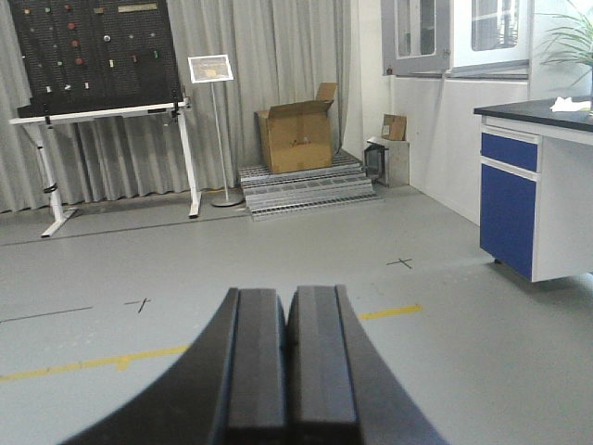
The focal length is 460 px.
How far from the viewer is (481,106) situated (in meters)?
2.53

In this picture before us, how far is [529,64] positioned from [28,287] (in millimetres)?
2721

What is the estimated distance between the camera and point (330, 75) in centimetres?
396.5

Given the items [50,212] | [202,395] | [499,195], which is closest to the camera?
[202,395]

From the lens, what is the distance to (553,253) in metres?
1.83

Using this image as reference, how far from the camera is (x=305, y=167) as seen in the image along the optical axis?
11.735 ft

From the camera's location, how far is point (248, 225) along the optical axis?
10.140ft

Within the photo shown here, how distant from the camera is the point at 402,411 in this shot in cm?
7.4

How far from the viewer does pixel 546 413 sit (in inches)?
51.36

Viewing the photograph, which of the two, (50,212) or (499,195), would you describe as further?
(50,212)

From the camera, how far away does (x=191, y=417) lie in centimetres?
7.0

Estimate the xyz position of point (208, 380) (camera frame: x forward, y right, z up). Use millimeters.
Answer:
(80, -14, -31)

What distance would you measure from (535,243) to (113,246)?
2380 millimetres

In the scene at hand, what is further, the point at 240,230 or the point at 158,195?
the point at 158,195

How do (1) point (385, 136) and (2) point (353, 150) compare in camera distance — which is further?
(2) point (353, 150)

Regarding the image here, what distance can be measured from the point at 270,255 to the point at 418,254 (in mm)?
803

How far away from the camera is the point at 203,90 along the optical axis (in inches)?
150.55

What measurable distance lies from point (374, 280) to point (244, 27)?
100.63 inches

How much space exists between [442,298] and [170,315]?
1.18 meters

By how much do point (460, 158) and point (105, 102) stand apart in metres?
2.37

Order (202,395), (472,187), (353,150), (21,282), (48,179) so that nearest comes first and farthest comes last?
(202,395)
(21,282)
(472,187)
(48,179)
(353,150)

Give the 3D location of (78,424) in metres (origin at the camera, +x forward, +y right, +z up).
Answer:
(1.432, -0.650, -0.694)

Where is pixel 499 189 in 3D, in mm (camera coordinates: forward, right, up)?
(1994, 926, 54)
